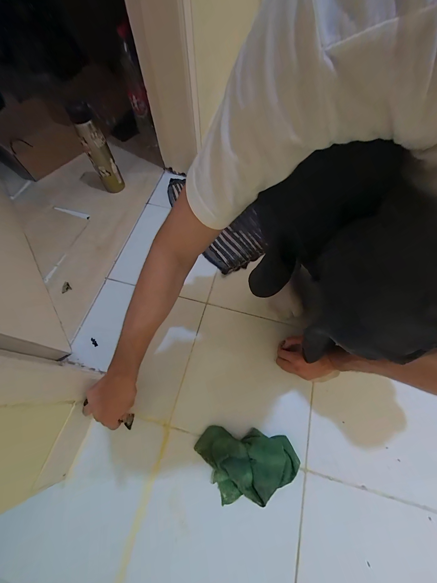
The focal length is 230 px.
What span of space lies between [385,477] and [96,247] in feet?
2.895

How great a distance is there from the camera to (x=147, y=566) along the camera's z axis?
0.419m

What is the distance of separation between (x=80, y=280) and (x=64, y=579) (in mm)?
599

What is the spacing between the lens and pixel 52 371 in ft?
1.676

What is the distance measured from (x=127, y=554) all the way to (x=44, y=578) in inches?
5.53

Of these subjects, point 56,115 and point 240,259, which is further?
point 56,115

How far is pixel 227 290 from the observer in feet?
2.073

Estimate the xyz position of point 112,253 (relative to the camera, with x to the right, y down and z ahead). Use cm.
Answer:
(-32.4, -11.7, 68.8)

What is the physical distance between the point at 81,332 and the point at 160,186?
0.525 meters

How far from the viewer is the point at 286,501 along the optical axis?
47.5 centimetres

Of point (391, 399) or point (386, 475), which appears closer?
point (386, 475)

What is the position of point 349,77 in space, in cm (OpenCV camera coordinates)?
(7.7, -12.6, 13.3)

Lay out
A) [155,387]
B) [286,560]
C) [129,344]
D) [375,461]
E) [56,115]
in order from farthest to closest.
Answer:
1. [56,115]
2. [155,387]
3. [375,461]
4. [286,560]
5. [129,344]

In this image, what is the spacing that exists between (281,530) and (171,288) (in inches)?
20.69

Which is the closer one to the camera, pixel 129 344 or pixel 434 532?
pixel 129 344

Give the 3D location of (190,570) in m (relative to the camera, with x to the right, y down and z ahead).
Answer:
(-0.053, 0.519, 0.419)

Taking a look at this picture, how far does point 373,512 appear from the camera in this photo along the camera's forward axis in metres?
0.477

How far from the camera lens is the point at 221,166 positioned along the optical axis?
214 millimetres

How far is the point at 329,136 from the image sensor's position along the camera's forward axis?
162 millimetres

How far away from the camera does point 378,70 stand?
0.127 metres

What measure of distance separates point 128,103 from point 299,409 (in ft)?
3.955

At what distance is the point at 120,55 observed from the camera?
2.034 ft

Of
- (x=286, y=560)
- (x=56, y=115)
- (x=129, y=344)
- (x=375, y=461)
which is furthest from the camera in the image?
(x=56, y=115)
